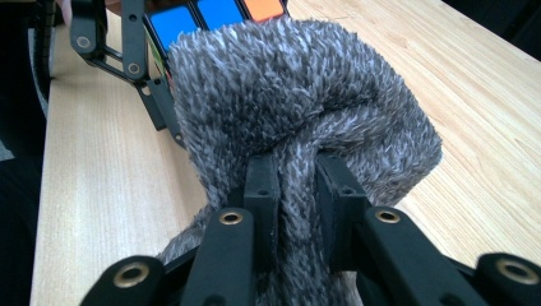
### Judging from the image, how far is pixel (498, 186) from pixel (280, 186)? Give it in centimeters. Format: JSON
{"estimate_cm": 24.7}

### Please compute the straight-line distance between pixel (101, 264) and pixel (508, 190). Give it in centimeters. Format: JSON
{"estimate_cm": 32.1}

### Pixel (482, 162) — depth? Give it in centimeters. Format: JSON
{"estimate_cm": 25.6}

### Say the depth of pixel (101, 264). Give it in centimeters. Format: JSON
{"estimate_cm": 16.9}

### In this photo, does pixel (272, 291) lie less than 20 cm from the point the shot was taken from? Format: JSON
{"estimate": true}

